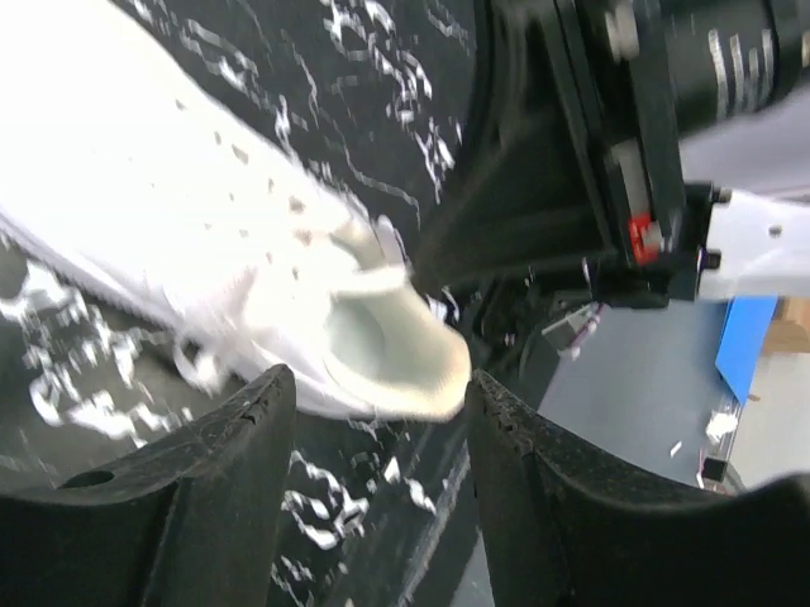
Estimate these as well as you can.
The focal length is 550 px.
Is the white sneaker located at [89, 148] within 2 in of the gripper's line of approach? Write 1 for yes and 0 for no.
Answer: 0
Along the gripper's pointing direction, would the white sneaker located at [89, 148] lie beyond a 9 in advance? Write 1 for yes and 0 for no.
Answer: 0
